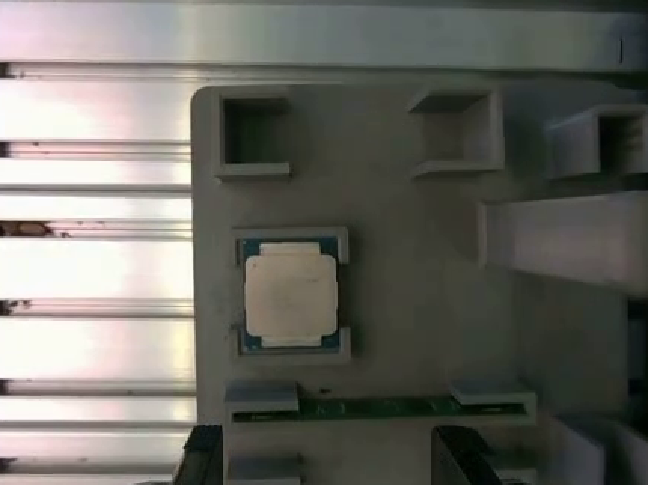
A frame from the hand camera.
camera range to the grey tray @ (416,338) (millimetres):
300
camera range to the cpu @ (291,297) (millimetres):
279
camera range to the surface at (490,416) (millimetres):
282
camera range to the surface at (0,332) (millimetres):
289
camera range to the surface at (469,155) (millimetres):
290
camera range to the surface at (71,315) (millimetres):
293
